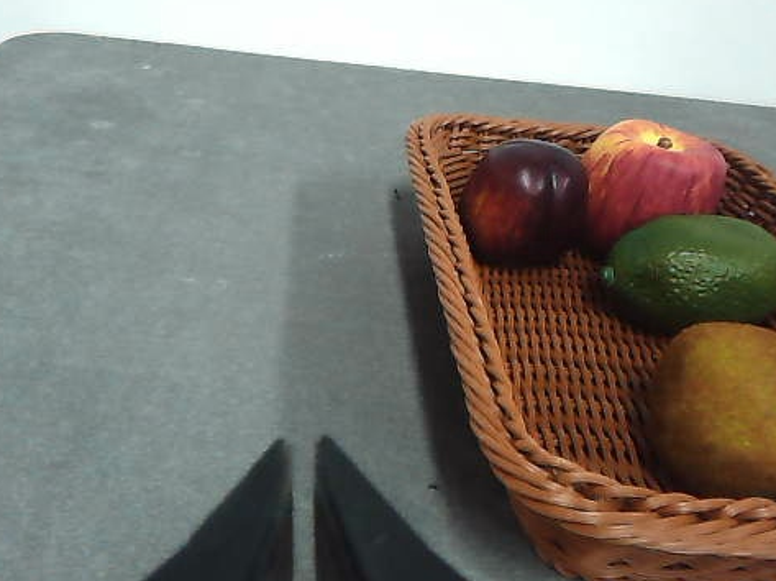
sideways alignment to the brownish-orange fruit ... 5.4 inches right
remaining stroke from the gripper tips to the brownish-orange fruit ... 4.2 inches
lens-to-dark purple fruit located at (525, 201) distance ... 14.2 inches
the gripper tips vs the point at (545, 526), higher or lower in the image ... higher
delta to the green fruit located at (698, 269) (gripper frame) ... 6.6 inches right, then 1.5 inches down, then 7.9 inches forward
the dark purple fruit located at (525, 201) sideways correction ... 4.2 inches right
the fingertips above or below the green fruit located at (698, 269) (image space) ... below
